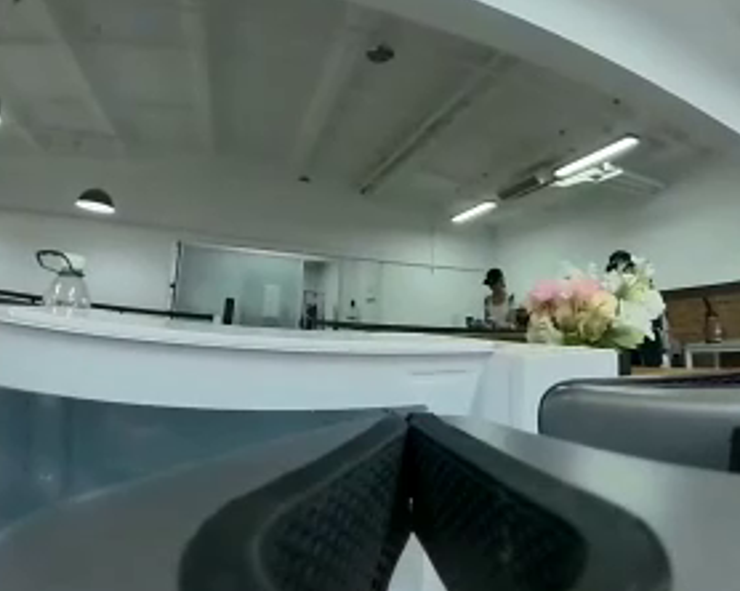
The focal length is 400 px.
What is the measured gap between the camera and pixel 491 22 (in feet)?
4.104

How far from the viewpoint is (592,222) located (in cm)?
494.7

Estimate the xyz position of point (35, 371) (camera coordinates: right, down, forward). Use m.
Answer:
(-0.164, 0.044, 0.173)

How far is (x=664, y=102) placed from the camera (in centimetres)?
160.4

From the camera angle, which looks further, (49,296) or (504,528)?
(49,296)

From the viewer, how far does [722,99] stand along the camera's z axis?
5.727 ft

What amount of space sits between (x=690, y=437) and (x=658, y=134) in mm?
4639

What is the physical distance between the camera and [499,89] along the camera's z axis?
10.271 ft

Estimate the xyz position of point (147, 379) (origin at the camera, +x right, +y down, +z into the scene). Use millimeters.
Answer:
(-111, 45, 193)

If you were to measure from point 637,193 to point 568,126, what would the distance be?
164.1 cm

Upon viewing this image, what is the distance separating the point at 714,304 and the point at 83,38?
6.652 m

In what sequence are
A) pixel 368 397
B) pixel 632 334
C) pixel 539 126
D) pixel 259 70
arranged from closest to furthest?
1. pixel 368 397
2. pixel 632 334
3. pixel 259 70
4. pixel 539 126

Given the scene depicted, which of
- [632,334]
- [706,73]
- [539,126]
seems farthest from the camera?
[539,126]

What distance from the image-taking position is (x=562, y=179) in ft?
14.236

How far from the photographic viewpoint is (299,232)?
17.304 ft

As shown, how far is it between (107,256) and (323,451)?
5.605m

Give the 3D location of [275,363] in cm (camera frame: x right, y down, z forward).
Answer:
(-5.0, 3.7, 21.7)

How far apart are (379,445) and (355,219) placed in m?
5.475

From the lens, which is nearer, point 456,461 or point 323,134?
point 456,461

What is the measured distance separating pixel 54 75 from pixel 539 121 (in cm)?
488.7

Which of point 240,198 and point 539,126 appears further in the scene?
point 240,198

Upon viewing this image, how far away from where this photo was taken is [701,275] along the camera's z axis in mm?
3739

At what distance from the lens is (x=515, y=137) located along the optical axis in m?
3.914
